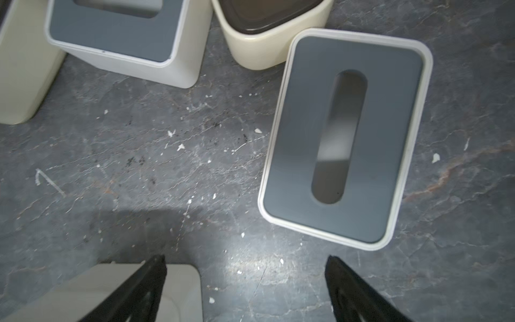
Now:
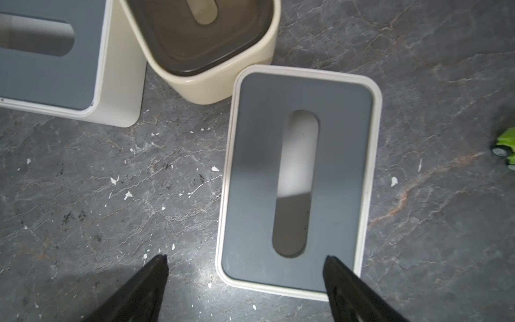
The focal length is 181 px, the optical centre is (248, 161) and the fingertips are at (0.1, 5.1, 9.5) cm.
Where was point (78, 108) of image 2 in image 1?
[158, 61]
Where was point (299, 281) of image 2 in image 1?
[333, 226]
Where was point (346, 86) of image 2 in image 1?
[396, 51]
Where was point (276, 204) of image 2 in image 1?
[316, 163]
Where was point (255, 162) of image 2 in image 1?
[302, 117]
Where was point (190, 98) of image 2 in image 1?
[244, 62]
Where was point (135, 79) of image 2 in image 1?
[199, 46]
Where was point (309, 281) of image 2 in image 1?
[343, 227]
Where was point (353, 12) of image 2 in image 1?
out of view
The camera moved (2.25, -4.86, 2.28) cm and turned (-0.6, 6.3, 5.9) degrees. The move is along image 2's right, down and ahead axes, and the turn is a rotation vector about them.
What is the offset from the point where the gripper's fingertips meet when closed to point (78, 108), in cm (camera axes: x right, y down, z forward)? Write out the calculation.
In image 1: (158, 61)
Lens distortion: small, but non-square pixels can throw off triangulation
Depth ~ 15.9 cm
Right of the camera ~ -15.0 cm
Down from the camera ~ -4.3 cm
Offset = (right, down, depth) - fingertips = (-15.0, -4.3, 15.9) - (0.1, 5.1, 9.5) = (-15.1, -9.4, 6.4) cm
Is that point where the fingertips would close? no
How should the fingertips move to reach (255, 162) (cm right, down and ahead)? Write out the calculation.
In image 1: (302, 117)
Lens distortion: small
Without the rotation = (302, 117) rotated by (0.6, -6.3, -5.9) degrees = (276, 112)
Parallax in y = 112 - 162 = -50 px
Pixels from centre = 112 - 161 = -49 px
Depth = (focal length * move down - pixels from centre * move ahead) / parallax = (181 * (-4.86) - (-49) * 2.28) / (-50) = (-879.66 - (-111.72)) / (-50) = -767.94 / (-50) = 15.4 cm
Right of the camera = (x - centre x) * depth / focal length = (255 - 248) * 15.4 / 181 = 0.6 cm
Down from the camera = (y - centre y) * depth / focal length = (162 - 161) * 15.4 / 181 = 0.1 cm
Offset = (right, down, depth) - fingertips = (0.6, 0.1, 15.4) - (0.1, 5.1, 9.5) = (0.5, -5.0, 5.9) cm
Is that point where the fingertips would close? no
